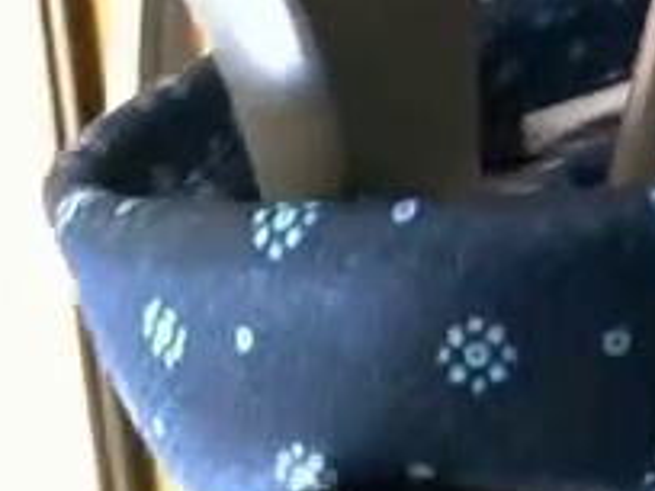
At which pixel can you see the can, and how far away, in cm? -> Not in view
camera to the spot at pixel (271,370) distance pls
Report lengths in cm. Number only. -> 7.9
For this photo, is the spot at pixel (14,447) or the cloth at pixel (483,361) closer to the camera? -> cloth at pixel (483,361)
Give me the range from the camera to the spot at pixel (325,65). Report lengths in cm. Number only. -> 7.7
